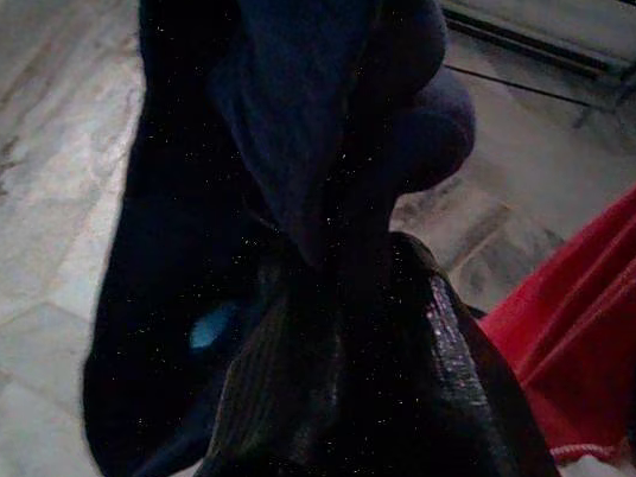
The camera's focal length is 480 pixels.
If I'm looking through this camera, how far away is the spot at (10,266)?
816 millimetres

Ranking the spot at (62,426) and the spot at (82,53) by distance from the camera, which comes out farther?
The spot at (82,53)

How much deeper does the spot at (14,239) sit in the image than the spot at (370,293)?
776 millimetres

